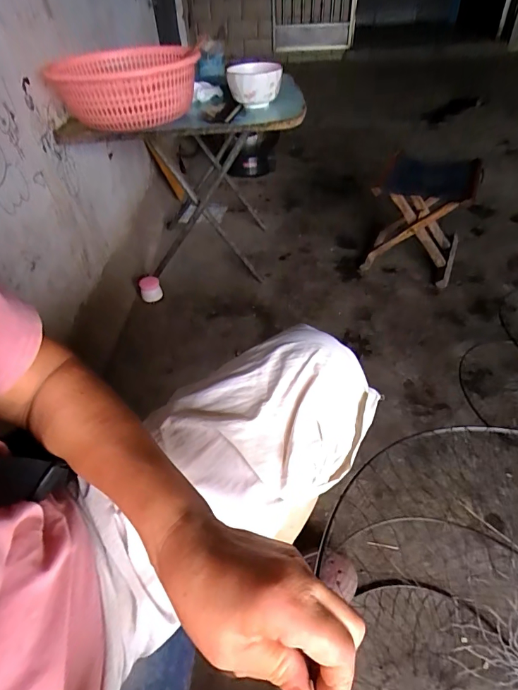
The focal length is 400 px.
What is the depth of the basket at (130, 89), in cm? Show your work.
Edges: (41, 75), (200, 54)
Real size ≈ 35.9 cm
Size in the image = √((200 - 41)² + (75 - 54)²) = 160 px
Depth = focal length × real size / size in the image = 400 × 35.9 / 160 = 89.8 cm
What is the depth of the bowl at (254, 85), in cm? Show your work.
Edges: (226, 77), (282, 77)
Real size ≈ 13.3 cm
Size in the image = 282 - 226 = 56 px
Depth = focal length × real size / size in the image = 400 × 13.3 / 56 = 95.0 cm
